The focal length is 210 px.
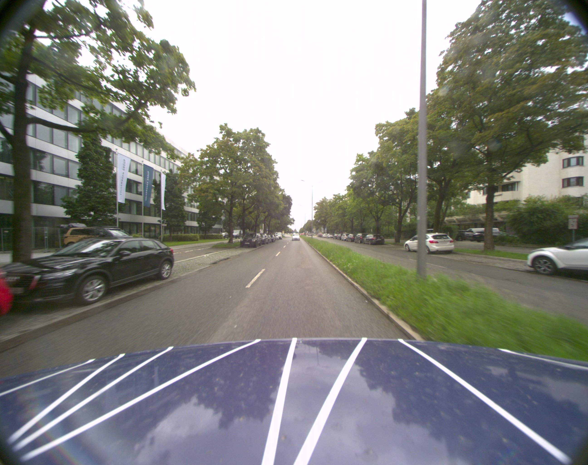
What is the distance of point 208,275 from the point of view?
29.0ft

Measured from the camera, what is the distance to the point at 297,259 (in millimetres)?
12663

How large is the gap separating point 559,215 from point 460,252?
34.4 feet

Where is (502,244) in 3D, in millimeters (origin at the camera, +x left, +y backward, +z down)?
(-19733, -19693, 964)

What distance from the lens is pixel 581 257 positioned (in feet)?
22.7

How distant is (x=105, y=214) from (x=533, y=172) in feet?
184

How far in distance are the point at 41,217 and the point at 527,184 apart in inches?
2375

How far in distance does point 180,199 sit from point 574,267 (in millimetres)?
42830

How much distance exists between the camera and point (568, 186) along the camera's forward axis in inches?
1154

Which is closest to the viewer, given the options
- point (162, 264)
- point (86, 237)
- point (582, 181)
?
point (162, 264)

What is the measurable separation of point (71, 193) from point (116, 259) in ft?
95.9

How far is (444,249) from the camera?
14641mm

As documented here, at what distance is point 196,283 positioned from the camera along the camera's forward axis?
7198 mm

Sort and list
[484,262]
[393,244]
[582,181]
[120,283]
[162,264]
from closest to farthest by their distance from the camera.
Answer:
[120,283], [162,264], [484,262], [393,244], [582,181]

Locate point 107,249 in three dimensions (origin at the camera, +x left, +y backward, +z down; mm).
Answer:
(5855, -6433, 462)

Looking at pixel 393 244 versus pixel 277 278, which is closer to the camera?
pixel 277 278

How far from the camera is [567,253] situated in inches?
288

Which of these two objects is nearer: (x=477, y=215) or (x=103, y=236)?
(x=103, y=236)

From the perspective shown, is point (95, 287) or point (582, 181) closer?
point (95, 287)

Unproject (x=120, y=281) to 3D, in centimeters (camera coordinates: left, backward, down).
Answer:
(469, -554, 124)

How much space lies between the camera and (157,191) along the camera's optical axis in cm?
3369

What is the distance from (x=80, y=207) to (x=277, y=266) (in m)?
22.8

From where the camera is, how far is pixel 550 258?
777cm
